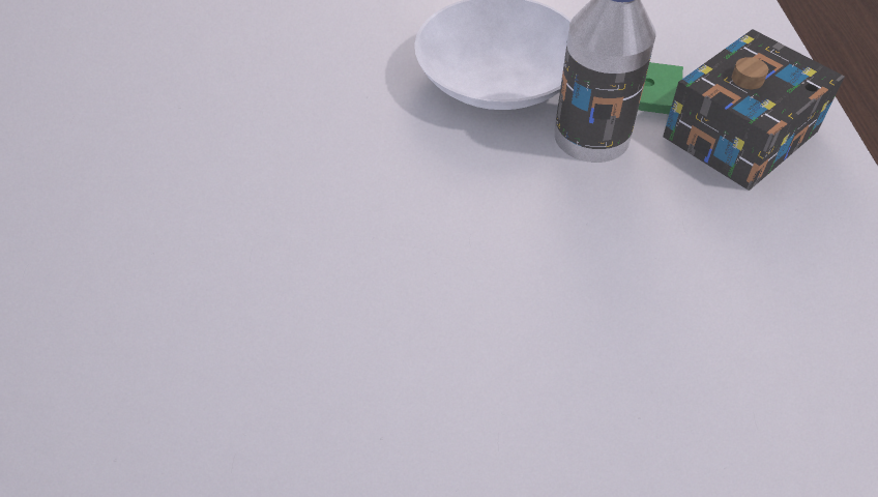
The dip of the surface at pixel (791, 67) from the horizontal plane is 0 deg.
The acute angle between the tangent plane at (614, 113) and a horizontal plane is 90 deg.
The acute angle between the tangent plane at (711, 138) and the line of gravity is 0 deg.
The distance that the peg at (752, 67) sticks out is 0.012 meters.
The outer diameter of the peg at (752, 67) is 0.025 meters.
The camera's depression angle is 51 deg.
